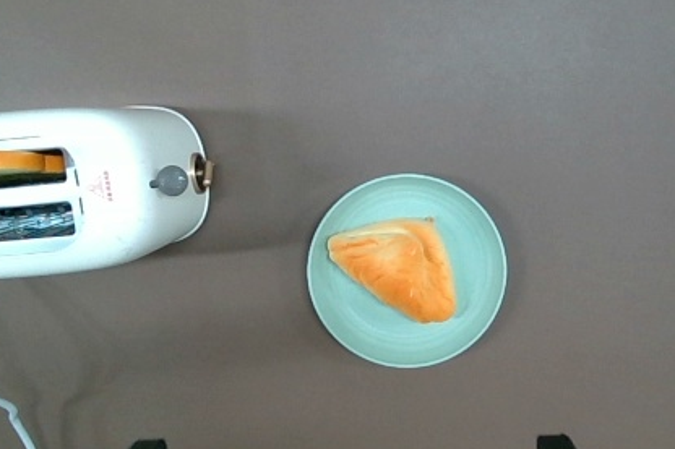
<question>Given the location of the toaster at (125, 193), what camera-frame translation (left/right, up/down, forward/back) would bring the green plate at (367, 326) to it?</question>
<answer>left 17.7 centimetres, up 13.1 centimetres, back 17.1 centimetres</answer>
<question>Check this for me: is the green plate at (367, 326) narrower than 9 centimetres?</question>
<answer>no</answer>
